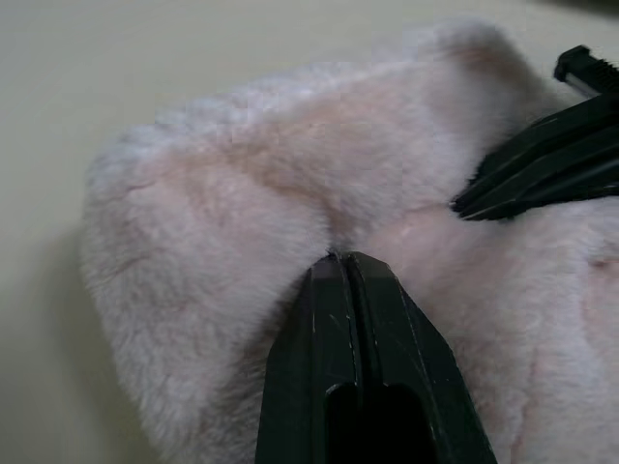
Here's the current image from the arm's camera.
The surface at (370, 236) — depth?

9.7 centimeters

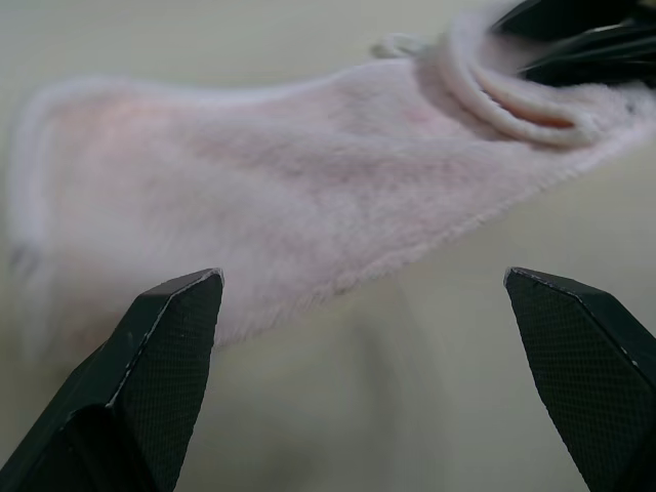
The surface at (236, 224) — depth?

14.6 centimeters

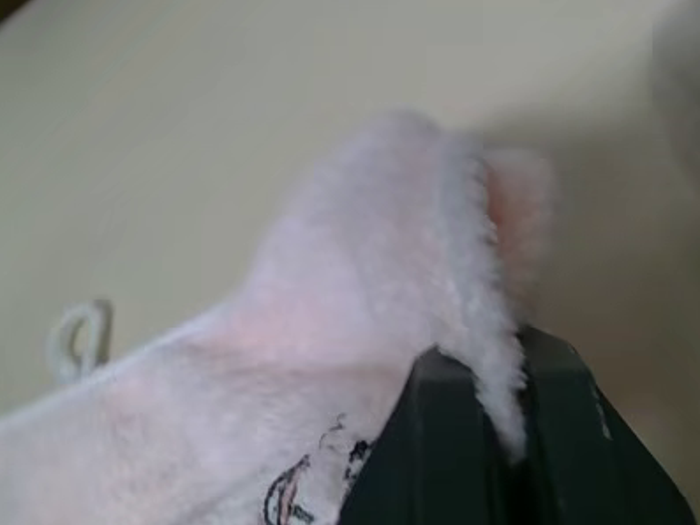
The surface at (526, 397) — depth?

7.2 centimeters

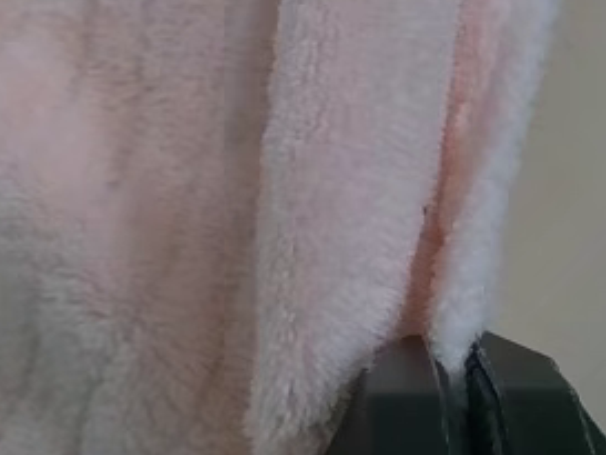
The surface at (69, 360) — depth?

10.7 centimeters

